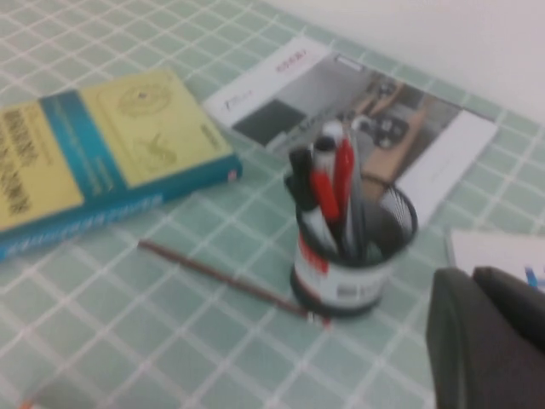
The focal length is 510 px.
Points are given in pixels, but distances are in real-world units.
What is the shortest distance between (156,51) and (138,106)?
14.4 centimetres

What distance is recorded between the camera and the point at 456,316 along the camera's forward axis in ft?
0.312

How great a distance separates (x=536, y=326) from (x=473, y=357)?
21 mm

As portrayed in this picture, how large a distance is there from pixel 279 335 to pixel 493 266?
0.212 m

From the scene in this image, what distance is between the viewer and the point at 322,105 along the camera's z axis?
628mm

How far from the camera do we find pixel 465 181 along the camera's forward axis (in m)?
0.564

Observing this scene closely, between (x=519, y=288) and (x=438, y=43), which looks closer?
(x=519, y=288)

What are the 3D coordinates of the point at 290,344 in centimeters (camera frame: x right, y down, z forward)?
(2.0, 11.1, 42.3)

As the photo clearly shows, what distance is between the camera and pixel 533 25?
57.2cm

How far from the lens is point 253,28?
0.732m

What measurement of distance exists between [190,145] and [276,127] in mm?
112

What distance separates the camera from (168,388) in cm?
39.3

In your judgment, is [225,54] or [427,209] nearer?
[427,209]

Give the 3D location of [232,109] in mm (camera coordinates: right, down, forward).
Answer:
(-39, -119, 611)

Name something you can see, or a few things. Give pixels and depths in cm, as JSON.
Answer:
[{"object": "pen", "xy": [357, 217], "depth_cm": 37.8}]

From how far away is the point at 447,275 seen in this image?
0.359ft

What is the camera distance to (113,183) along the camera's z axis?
0.496 m

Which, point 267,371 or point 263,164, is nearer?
point 267,371
